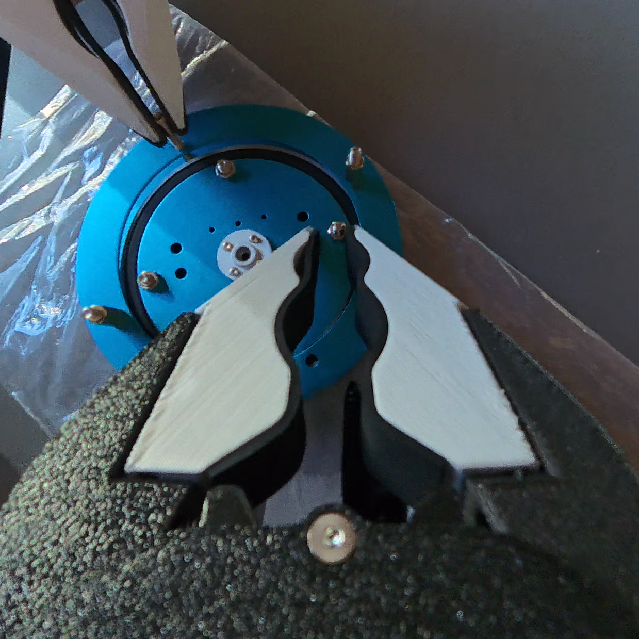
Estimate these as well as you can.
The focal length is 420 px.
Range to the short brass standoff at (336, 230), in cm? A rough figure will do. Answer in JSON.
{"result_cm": 15}
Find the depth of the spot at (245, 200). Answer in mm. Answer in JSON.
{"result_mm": 156}
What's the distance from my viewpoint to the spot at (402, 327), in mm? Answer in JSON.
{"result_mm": 90}
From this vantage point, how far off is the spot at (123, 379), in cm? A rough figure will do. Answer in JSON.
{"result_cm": 8}
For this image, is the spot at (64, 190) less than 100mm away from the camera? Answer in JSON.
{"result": false}
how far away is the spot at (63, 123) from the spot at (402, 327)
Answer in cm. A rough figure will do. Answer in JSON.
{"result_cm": 20}
